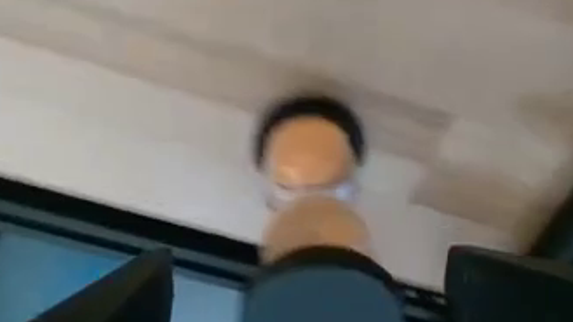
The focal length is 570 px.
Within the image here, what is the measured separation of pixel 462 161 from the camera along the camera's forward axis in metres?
0.24

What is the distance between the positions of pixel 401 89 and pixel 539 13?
5.6 centimetres

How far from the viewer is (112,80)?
22.7 cm

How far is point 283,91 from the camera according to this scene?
0.750 ft

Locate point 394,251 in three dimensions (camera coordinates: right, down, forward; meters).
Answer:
(0.052, 0.044, 0.274)

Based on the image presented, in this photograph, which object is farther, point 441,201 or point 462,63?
point 441,201

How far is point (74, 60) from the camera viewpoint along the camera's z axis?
222 millimetres

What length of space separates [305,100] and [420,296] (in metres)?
0.13

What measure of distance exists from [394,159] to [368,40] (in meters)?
0.06

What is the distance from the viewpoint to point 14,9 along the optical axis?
0.21 metres

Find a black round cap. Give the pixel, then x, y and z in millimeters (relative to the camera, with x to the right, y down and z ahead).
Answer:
(323, 314), at (10, 42, 156)

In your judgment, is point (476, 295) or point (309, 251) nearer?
point (476, 295)

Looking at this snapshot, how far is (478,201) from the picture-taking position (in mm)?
257

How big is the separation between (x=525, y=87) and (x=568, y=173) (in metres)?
0.05

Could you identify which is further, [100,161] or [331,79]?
[100,161]

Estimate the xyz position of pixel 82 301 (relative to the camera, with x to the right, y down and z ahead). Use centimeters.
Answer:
(-2.9, 2.0, 7.8)

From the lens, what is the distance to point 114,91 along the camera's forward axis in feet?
0.75

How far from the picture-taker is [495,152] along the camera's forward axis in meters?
0.24
